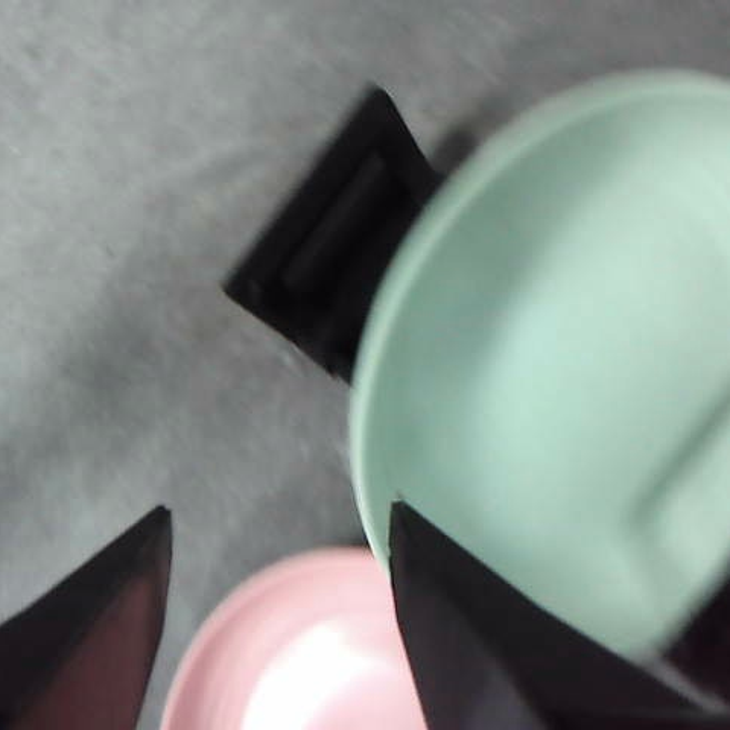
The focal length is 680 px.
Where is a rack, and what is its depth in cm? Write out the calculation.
Location: (332, 251)
Opposite edges: (283, 335), (420, 152)
Size in the image = √((420 - 283)² + (335 - 152)²) = 229 px
True size ≈ 11.0 cm
Distance = focal length · true size / size in the image = 680 · 11.0 / 229 = 32.7 cm
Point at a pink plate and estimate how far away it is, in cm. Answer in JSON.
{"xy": [297, 653], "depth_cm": 33.6}
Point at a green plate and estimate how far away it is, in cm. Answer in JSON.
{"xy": [554, 365], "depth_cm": 24.6}
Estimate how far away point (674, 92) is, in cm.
20.2
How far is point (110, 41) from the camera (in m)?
0.511
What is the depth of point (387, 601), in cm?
31.5
